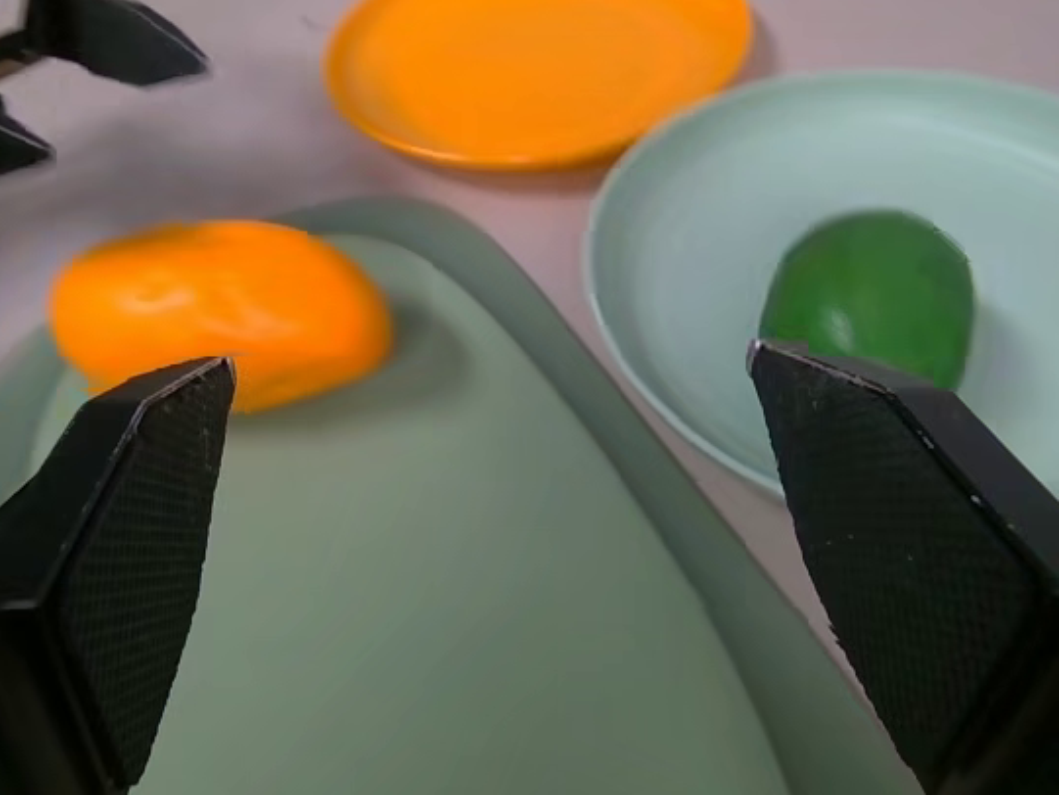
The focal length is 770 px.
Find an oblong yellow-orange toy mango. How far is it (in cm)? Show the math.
Location: (257, 294)
Endpoints: (51, 316), (388, 316)
Size in the image = 388 - 51 = 337 px
Physical size ≈ 10.4 cm
Depth = focal length · physical size / size in the image = 770 · 10.4 / 337 = 23.8 cm
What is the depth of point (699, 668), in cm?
18.9
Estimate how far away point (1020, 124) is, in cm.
27.7
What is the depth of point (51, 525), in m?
0.062
